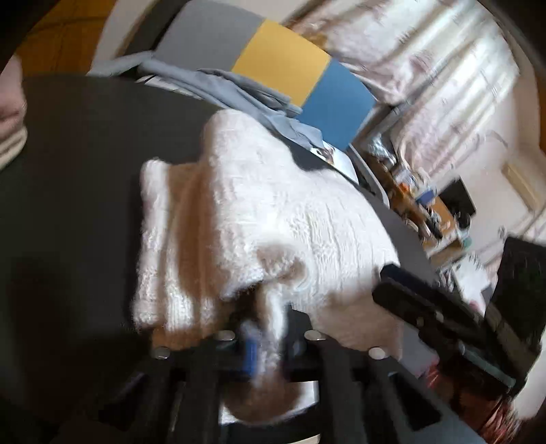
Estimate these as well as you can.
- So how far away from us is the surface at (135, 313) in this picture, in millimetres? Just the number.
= 112
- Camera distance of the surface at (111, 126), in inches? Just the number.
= 7.7
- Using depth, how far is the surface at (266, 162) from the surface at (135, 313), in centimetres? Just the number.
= 14.0
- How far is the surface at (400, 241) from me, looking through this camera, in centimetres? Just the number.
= 55.0
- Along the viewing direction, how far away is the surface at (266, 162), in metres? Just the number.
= 0.148
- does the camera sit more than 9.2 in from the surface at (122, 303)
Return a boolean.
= False
